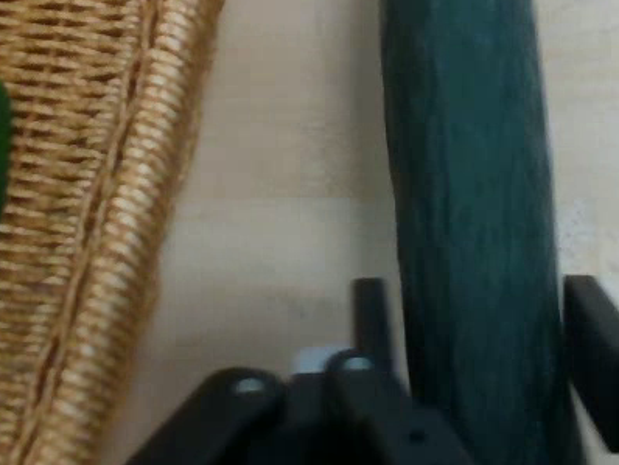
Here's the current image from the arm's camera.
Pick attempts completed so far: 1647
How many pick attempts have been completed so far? 1647 pick attempts
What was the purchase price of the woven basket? The photo cannot show that.
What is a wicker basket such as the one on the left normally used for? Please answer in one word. Storage
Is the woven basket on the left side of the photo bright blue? No, the woven basket is tan-brown.
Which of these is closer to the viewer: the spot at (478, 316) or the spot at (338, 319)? Going with the spot at (478, 316).
